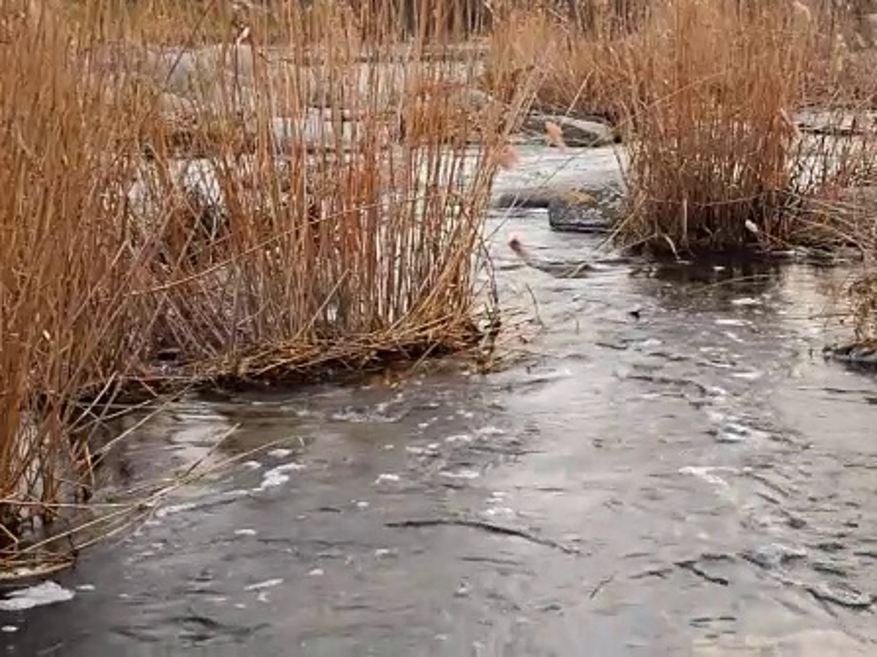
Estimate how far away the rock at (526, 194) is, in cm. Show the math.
Endpoints: (494, 204), (568, 186)
Physical size ≈ 38.5 cm
Apparent size = √((568 - 494)² + (204 - 186)²) = 76 px
Focal length ≈ 1470 px
Depth = focal length × physical size / apparent size = 1470 × 38.5 / 76 = 744.7 cm
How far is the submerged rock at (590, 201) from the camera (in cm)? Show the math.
Endpoints: (547, 205), (622, 205)
Physical size ≈ 36.4 cm
Apparent size = 622 - 547 = 75 px
Depth = focal length × physical size / apparent size = 1470 × 36.4 / 75 = 713.4 cm
